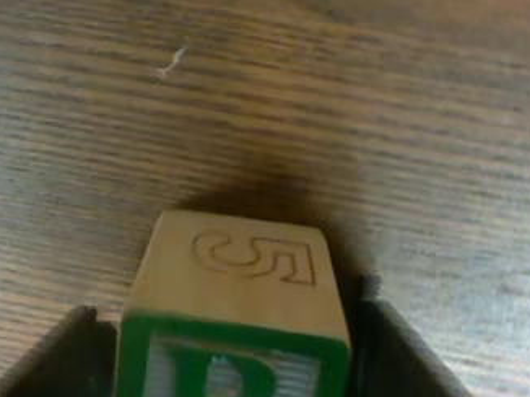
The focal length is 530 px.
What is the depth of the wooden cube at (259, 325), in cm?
7.1
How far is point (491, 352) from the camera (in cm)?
9.9
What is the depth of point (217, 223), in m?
0.091
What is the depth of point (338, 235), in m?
0.095
